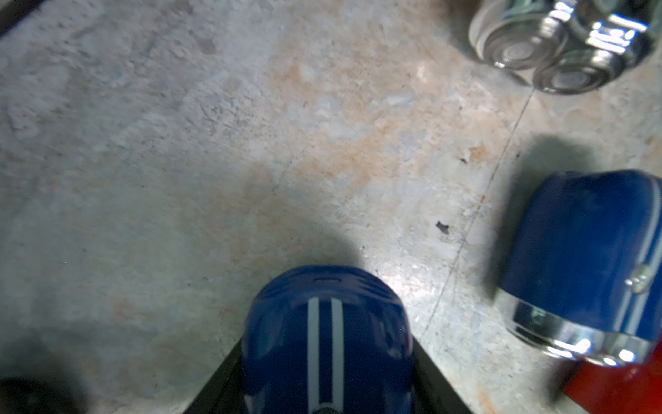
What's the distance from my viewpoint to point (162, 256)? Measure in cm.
8.6 centimetres.
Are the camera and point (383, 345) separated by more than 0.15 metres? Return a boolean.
False
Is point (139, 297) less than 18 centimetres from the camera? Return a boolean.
True
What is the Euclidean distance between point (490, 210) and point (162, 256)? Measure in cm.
13.7 centimetres.
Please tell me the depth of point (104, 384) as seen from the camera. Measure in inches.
3.5 inches.
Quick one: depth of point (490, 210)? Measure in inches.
4.1 inches.
